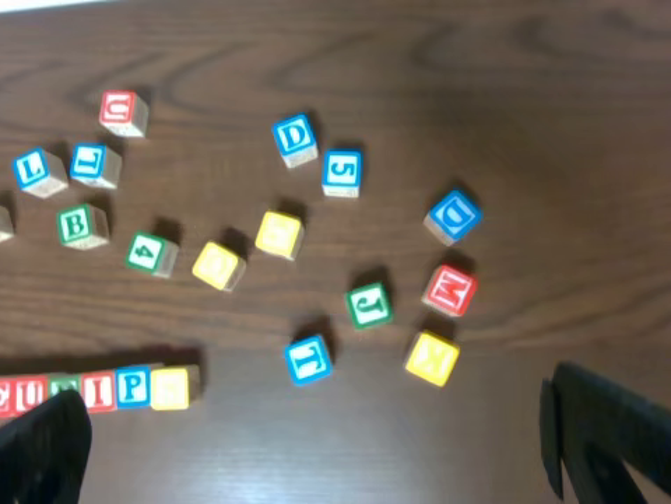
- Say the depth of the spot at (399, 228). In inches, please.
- 15.4 inches.
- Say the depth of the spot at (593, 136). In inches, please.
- 15.6 inches.
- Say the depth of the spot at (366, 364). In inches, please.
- 14.8 inches.
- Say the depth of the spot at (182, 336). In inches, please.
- 15.2 inches.
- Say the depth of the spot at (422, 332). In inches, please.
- 13.9 inches.
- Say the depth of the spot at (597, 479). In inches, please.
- 3.3 inches.
